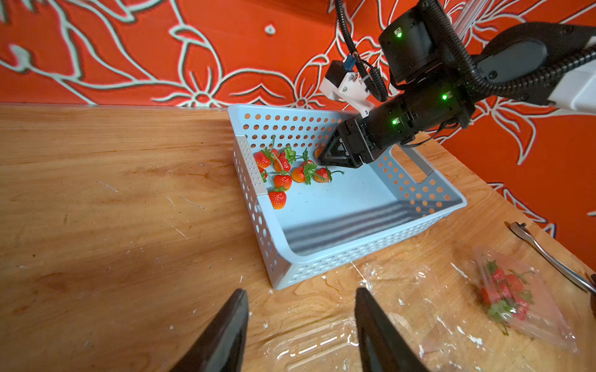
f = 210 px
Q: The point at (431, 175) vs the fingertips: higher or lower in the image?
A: higher
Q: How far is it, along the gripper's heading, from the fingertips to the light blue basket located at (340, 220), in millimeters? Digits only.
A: 187
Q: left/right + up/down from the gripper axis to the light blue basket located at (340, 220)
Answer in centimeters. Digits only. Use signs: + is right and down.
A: 5.9, 9.9
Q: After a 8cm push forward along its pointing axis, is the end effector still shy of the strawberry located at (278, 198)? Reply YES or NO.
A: YES
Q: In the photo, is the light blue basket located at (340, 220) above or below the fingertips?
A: above
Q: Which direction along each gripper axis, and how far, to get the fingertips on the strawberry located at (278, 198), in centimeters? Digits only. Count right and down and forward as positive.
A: -2.9, 5.8, 17.7
